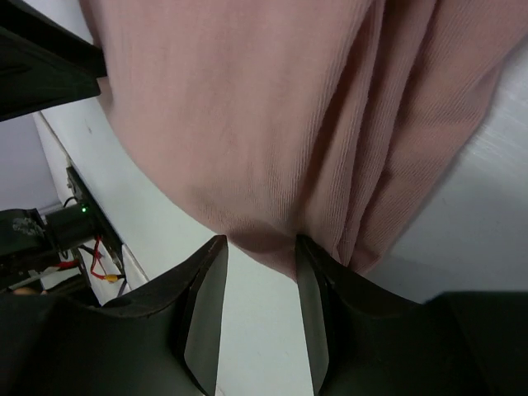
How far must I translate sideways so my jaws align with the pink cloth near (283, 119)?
Right: 0.3 in.

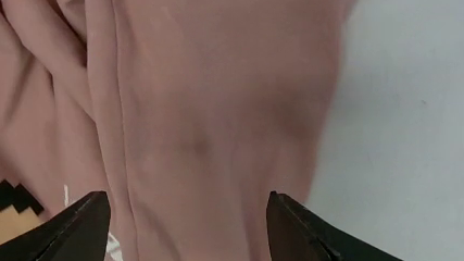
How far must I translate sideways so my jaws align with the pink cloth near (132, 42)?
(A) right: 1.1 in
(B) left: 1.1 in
B

